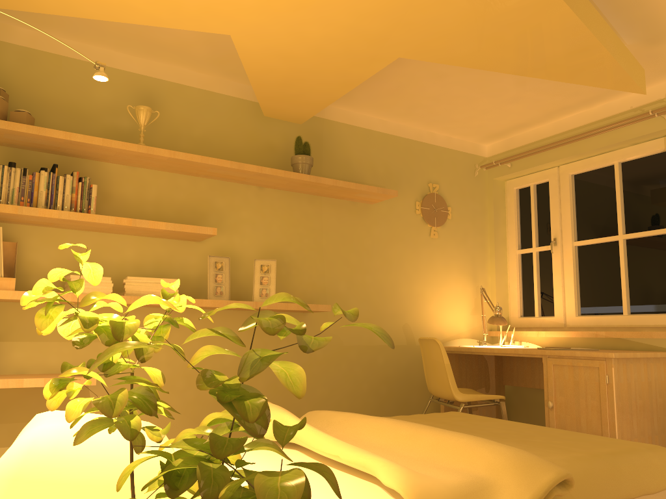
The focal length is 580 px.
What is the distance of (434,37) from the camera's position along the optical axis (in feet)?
8.69

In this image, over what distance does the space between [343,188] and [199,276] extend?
1072mm

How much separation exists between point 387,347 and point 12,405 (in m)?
2.34

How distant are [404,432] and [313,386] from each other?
188cm

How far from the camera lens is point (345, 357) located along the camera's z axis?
3919 millimetres

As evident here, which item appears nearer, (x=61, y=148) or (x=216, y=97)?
(x=61, y=148)

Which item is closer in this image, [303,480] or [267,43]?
[303,480]

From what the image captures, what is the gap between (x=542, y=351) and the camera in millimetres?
3413

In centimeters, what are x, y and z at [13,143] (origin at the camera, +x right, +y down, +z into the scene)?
(-162, -54, 293)

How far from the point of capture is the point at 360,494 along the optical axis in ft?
4.89

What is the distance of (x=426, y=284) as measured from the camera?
4373 mm

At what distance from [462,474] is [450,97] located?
2.91 meters

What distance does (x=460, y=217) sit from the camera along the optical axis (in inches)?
183

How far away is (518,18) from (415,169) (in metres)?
2.01

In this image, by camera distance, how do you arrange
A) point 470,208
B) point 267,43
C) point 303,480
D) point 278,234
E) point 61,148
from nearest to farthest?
point 303,480 < point 267,43 < point 61,148 < point 278,234 < point 470,208

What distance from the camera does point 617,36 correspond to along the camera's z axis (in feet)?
9.53

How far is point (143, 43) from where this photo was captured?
3245 mm

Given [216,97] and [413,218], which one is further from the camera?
[413,218]

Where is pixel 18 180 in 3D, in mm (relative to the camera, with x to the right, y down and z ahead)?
(-1521, -335, 2790)

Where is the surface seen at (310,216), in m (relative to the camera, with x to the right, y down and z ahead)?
(-0.15, -0.22, 3.90)

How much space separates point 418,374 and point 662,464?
2381mm

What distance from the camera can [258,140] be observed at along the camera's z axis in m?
3.76

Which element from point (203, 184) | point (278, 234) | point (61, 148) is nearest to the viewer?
point (61, 148)
